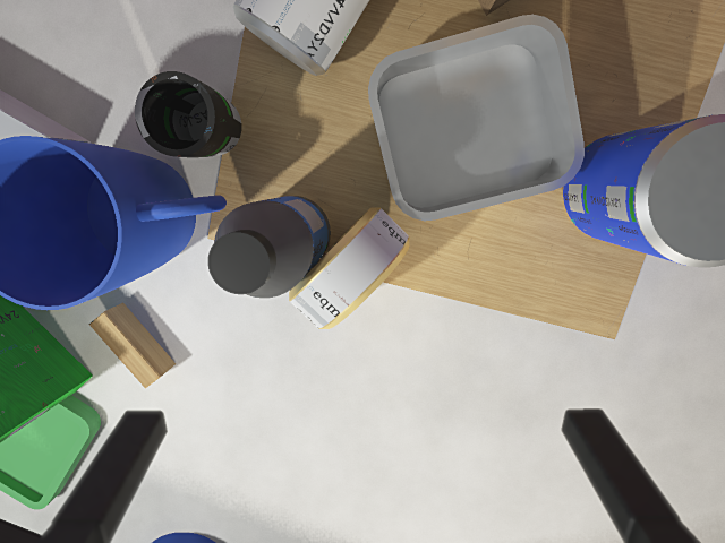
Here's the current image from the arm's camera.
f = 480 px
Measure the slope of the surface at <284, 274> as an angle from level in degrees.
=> 62
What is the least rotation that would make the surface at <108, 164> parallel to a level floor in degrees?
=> 90
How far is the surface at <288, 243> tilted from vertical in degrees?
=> 28
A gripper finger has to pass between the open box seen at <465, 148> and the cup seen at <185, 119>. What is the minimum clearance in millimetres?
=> 91
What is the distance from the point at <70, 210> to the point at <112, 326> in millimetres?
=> 88
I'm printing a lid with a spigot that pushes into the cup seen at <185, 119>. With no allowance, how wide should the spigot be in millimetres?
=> 40
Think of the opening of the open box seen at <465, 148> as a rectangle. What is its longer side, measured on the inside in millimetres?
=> 108
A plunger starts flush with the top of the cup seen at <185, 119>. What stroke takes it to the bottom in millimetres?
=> 59
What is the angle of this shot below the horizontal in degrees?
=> 78
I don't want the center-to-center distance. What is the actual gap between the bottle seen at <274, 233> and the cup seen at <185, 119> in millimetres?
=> 44
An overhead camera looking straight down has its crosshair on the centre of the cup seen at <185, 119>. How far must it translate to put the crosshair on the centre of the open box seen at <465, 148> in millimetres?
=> 180
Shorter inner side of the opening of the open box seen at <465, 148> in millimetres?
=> 92
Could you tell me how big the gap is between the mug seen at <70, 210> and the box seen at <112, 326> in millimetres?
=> 31
